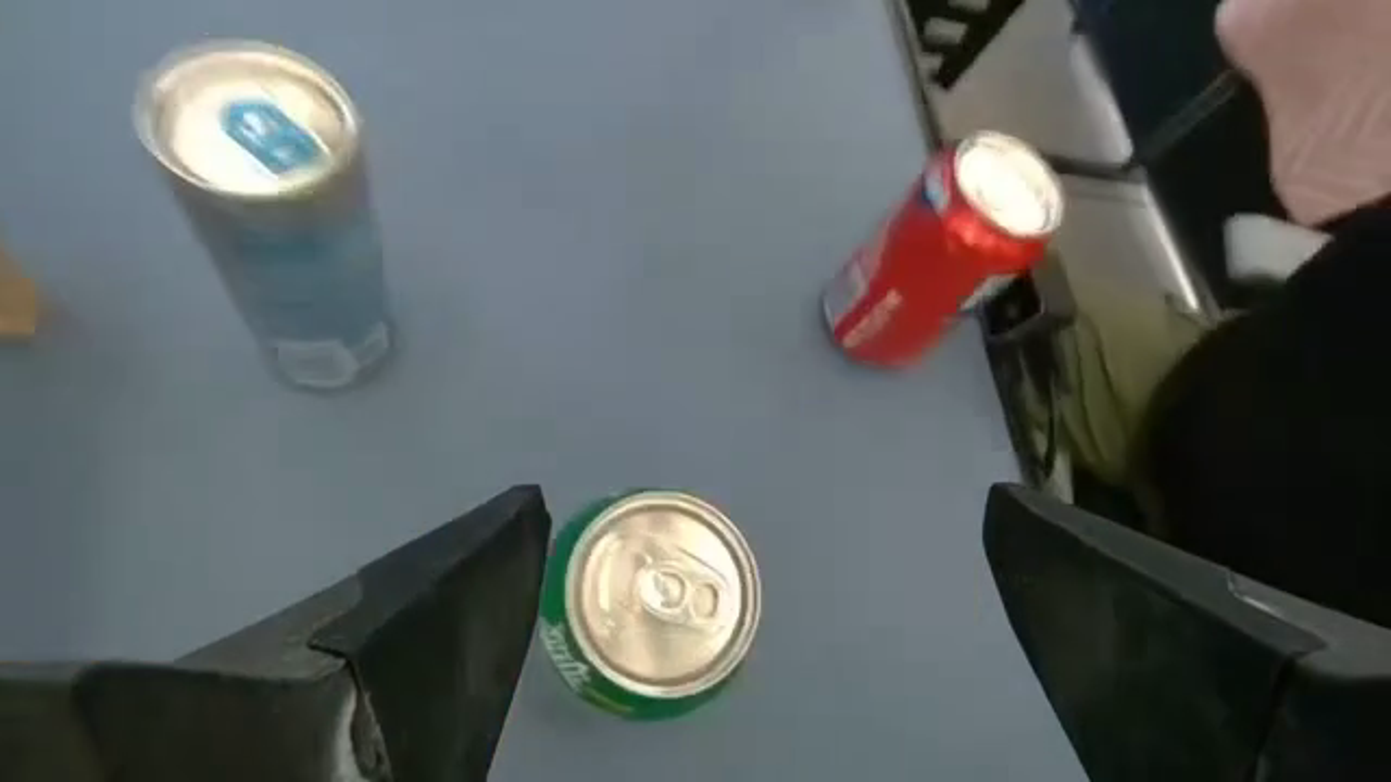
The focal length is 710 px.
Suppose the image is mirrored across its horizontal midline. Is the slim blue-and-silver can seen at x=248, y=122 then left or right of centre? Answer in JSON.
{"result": "left"}
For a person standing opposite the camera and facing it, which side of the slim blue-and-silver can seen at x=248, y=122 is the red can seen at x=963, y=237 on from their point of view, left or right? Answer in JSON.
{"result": "left"}
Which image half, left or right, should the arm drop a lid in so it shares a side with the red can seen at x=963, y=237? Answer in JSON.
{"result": "right"}
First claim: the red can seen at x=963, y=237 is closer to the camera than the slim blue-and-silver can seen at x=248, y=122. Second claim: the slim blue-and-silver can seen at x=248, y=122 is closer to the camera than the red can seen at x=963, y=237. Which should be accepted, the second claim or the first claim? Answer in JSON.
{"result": "the second claim"}
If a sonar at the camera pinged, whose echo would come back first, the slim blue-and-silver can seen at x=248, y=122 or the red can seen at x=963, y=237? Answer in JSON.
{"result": "the slim blue-and-silver can"}
